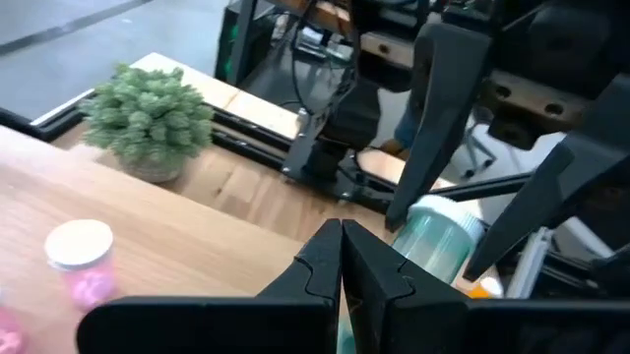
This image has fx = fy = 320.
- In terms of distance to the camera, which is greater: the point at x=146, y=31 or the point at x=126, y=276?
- the point at x=146, y=31
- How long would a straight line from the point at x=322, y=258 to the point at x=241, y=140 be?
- 493 mm
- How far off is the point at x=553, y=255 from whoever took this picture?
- 627 mm
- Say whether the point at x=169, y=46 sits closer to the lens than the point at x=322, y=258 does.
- no
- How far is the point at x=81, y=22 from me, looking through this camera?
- 2027 mm
